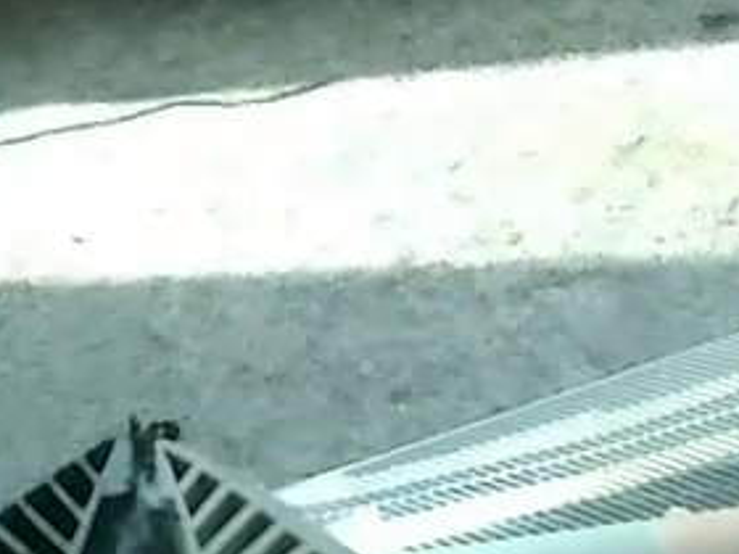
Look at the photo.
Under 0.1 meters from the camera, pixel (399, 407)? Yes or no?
No.
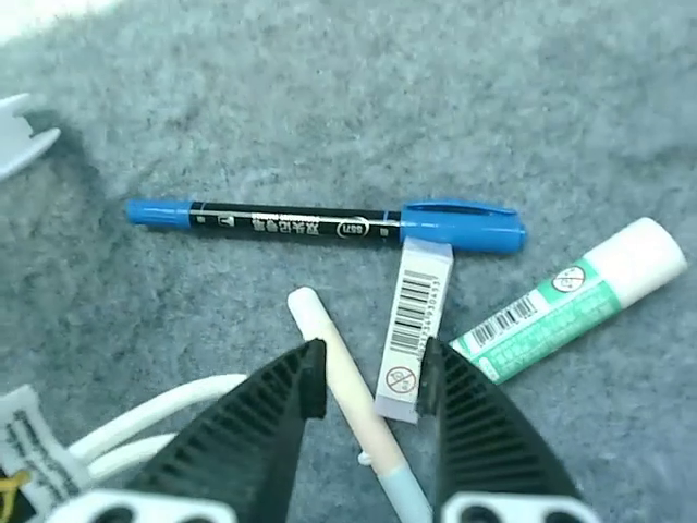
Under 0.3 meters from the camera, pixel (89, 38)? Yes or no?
Yes.
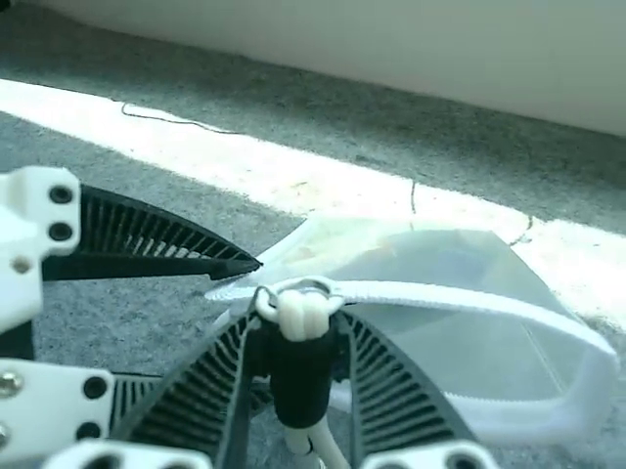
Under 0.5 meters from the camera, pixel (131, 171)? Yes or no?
Yes.
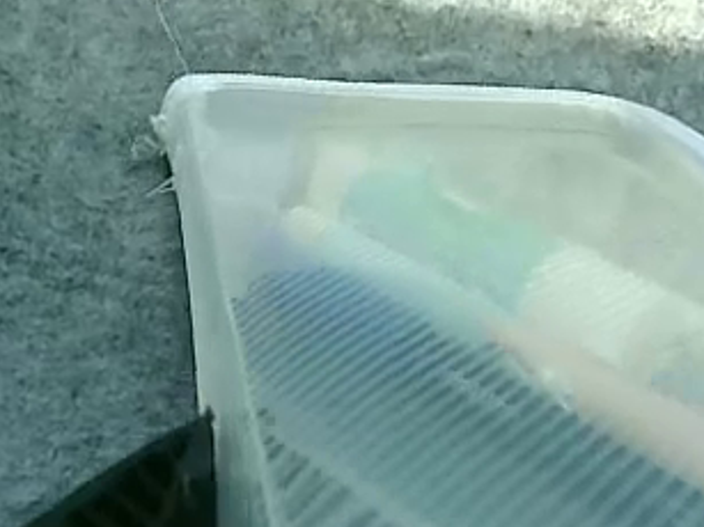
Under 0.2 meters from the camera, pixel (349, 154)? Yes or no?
No.
